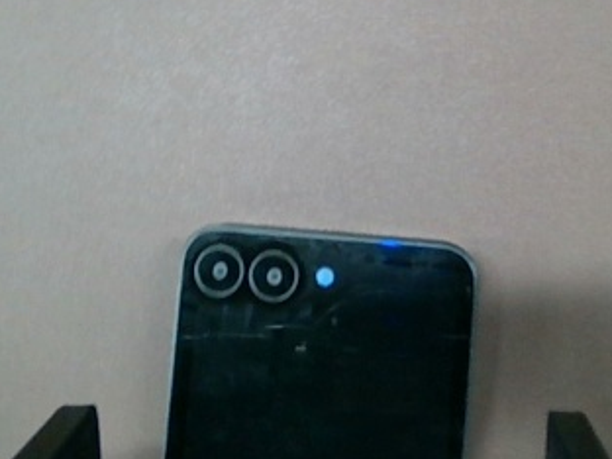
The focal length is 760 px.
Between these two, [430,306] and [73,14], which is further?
[73,14]

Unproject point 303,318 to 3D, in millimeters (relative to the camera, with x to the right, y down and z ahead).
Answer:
(0, 21, 187)

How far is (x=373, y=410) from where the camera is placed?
0.609ft

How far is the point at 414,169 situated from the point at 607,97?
0.05 metres

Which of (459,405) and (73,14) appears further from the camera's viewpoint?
(73,14)

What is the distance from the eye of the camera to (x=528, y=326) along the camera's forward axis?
0.19m

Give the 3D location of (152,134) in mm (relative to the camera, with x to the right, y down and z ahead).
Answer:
(-40, -25, 204)

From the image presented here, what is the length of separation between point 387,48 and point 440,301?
6.6 cm

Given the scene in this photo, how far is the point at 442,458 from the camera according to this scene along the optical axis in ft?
0.60

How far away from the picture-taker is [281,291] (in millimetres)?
188

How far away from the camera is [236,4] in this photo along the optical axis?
200 millimetres

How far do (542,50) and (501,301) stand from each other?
0.07m

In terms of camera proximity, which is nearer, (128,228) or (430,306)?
(430,306)

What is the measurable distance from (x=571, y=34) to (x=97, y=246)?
0.446ft

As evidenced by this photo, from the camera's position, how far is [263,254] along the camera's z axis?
188mm

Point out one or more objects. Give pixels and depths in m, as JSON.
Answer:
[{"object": "small squarish black flip phone", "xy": [314, 424], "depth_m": 0.188}]

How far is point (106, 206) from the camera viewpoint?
0.21m

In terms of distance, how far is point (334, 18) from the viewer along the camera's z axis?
19.6cm
